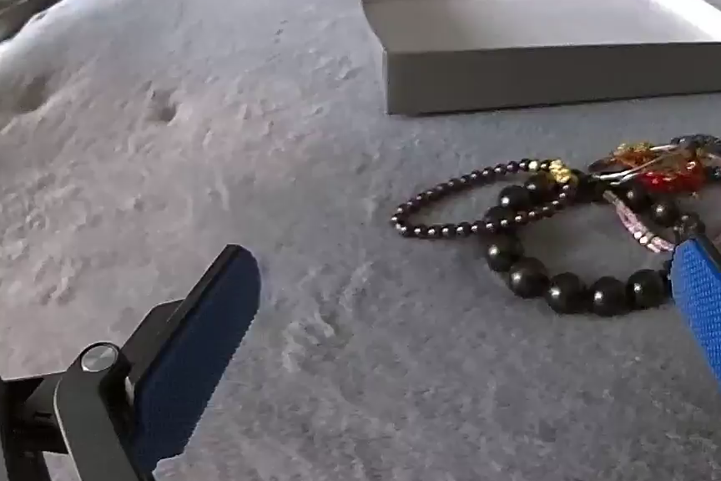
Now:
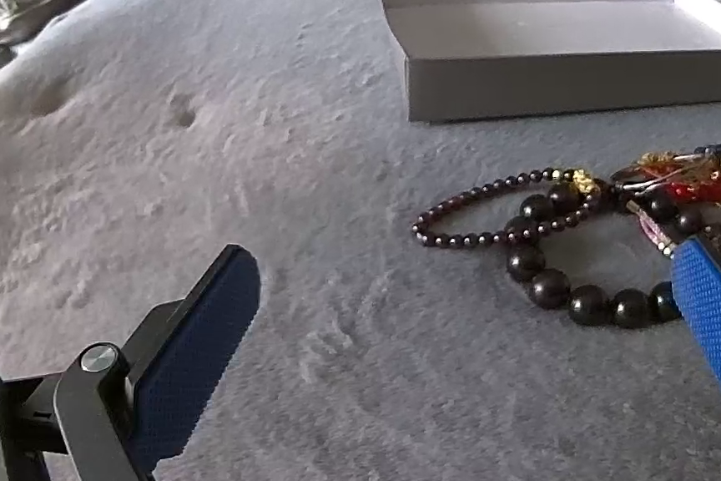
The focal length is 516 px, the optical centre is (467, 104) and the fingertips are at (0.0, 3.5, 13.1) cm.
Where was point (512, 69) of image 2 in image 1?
[489, 62]
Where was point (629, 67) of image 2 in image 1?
[602, 59]
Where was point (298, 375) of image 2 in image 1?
[281, 365]
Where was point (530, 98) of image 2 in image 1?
[506, 91]
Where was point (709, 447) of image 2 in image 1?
[689, 431]
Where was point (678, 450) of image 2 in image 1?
[658, 434]
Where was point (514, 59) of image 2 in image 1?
[490, 52]
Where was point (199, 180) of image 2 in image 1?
[179, 175]
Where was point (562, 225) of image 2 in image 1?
[539, 214]
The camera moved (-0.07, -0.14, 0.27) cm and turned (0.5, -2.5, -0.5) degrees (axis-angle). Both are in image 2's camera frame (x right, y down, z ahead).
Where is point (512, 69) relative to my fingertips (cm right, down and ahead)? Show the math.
In image 1: (489, 62)
Lens distortion: small
Without the rotation = (489, 62) rotated by (-0.5, 2.5, 0.5) degrees = (512, 67)
Parallax in y = 67 − 69 = -2 px, too small to triangulate
Estimated depth ≈ 26.1 cm
Right of the camera = (x − centre x) × depth ÷ focal length = (512 − 467) × 26.1 ÷ 516 = 2.3 cm
Down from the camera = (y − centre y) × depth ÷ focal length = (69 − 104) × 26.1 ÷ 516 = -1.8 cm
Offset = (right, down, depth) − fingertips = (2.3, -1.8, 26.1) − (0.0, 3.5, 13.1) = (2.3, -5.3, 13.0) cm
Between the fingers? no
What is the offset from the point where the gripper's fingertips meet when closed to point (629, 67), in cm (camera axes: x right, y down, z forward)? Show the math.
In image 1: (602, 59)
Lens distortion: small
Without the rotation = (602, 59) rotated by (-0.5, 2.5, 0.5) degrees = (627, 64)
Parallax in y = 64 − 67 = -3 px, too small to triangulate
Estimated depth ≈ 27.6 cm
Right of the camera ≈ 9.0 cm
Down from the camera ≈ -2.0 cm
Offset = (right, down, depth) − fingertips = (9.0, -2.0, 27.6) − (0.0, 3.5, 13.1) = (9.0, -5.5, 14.5) cm
Between the fingers? no
